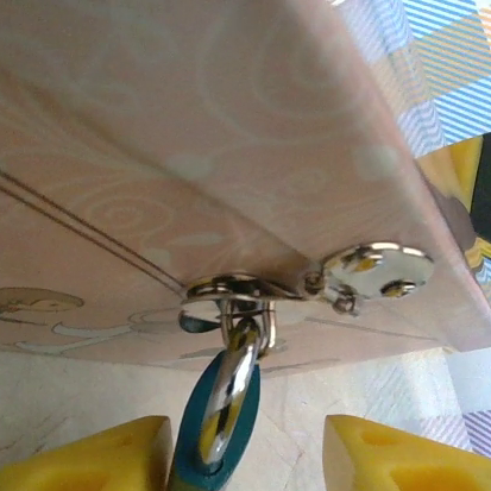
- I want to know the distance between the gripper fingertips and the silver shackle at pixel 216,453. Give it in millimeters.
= 20
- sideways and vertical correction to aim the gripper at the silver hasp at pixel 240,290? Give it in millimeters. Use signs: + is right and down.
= (-1, -35)
